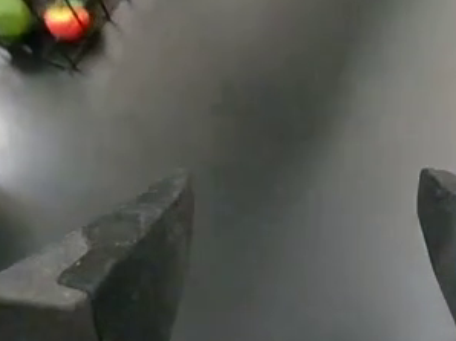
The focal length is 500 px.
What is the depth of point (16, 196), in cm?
33.9
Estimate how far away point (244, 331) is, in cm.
26.7
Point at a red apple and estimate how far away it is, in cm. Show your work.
Pixel: (66, 14)
Edges: (56, 2), (78, 38)
Size in the image = sqrt((78 - 56)^2 + (38 - 2)^2) = 42 px
Real size ≈ 3.3 cm
Depth = focal length * real size / size in the image = 500 * 3.3 / 42 = 39.3 cm
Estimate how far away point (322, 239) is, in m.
0.284
